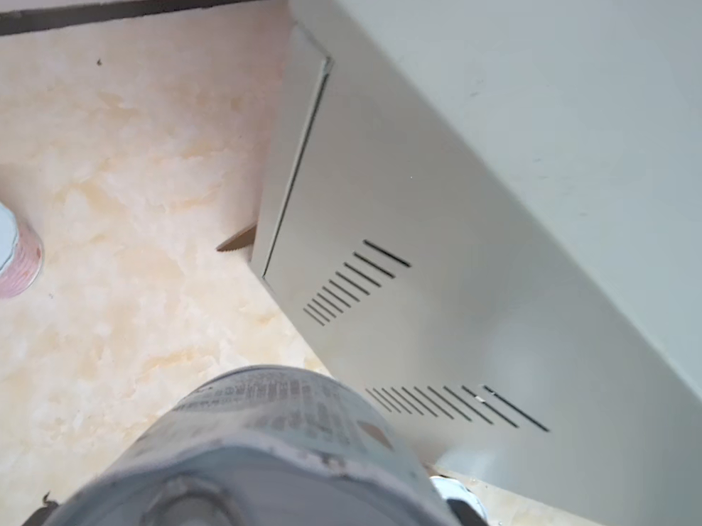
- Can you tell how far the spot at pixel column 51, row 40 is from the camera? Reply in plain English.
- The photo places the spot at pixel column 51, row 40 at a depth of 461 mm.
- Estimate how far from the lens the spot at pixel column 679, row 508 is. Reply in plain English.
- The camera sees the spot at pixel column 679, row 508 at a depth of 168 mm.
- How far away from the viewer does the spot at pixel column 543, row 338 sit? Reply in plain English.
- The distance from the camera to the spot at pixel column 543, row 338 is 166 mm.
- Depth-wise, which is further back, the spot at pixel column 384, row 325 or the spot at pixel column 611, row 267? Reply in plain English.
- Of the spot at pixel column 384, row 325 and the spot at pixel column 611, row 267, the one sitting further away is the spot at pixel column 384, row 325.
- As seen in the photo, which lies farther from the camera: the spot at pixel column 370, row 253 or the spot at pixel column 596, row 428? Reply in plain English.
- Ranking the spot at pixel column 370, row 253 and the spot at pixel column 596, row 428 by depth, the farther comes out as the spot at pixel column 370, row 253.
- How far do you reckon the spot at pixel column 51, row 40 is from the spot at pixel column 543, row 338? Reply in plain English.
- The distance from the spot at pixel column 51, row 40 to the spot at pixel column 543, row 338 is 544 mm.
